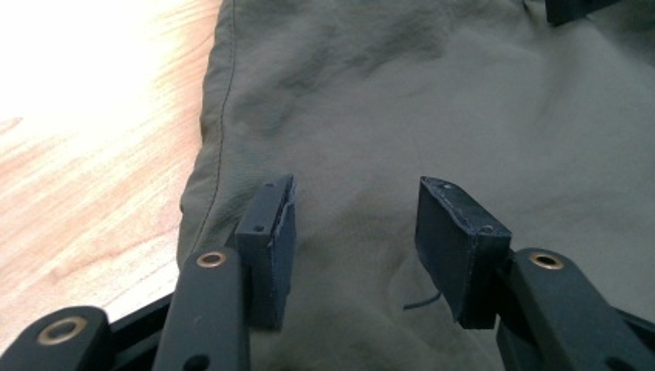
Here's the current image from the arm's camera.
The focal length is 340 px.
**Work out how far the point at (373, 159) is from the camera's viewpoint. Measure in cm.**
12.0 centimeters

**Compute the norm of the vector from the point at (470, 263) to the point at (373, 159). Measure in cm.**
5.8 centimeters

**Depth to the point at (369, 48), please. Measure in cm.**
15.3 centimeters

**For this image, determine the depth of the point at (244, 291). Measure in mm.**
63 millimeters

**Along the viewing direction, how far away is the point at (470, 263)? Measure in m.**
0.070 meters

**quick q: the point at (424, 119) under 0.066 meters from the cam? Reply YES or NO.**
NO

